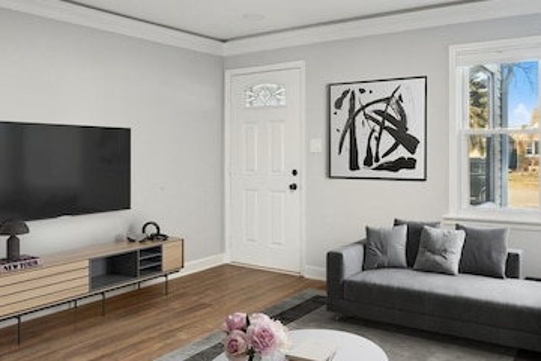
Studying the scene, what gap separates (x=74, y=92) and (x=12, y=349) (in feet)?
6.95

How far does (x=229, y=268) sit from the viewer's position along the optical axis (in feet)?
19.2

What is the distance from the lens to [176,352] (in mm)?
3448

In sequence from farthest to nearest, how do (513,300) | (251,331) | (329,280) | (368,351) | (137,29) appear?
1. (137,29)
2. (329,280)
3. (513,300)
4. (368,351)
5. (251,331)

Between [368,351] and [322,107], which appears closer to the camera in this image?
[368,351]

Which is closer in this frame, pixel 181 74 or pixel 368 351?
pixel 368 351

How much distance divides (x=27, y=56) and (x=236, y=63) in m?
2.34

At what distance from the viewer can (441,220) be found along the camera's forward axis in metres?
4.55

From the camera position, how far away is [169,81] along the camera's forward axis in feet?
17.6

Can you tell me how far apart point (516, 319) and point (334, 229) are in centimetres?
230

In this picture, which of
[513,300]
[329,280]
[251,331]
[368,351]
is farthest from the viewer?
[329,280]

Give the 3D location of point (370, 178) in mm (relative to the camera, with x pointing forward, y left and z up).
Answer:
(4971, -992, 26)

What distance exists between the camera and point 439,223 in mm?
4197

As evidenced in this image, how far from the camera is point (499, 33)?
13.8 ft

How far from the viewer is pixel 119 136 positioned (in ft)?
15.9

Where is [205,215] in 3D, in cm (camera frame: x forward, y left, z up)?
(583, 73, -39)

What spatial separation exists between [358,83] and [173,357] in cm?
304

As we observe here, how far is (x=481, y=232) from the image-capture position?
3.85m

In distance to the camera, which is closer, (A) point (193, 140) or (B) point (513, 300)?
(B) point (513, 300)

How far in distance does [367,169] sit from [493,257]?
159 cm

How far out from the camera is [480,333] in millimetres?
3305

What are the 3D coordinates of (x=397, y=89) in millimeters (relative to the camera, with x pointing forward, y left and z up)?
(4740, -1213, 868)

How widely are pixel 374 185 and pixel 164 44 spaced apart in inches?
103
